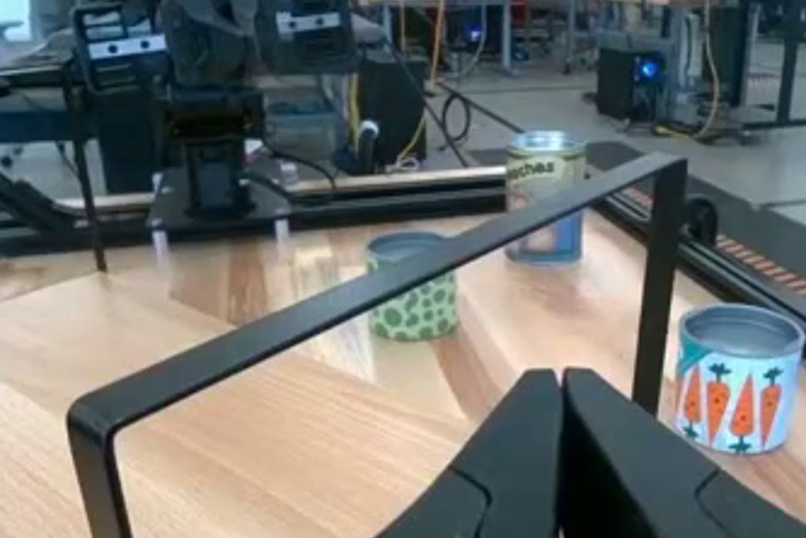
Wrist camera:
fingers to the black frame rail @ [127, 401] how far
6.9 centimetres

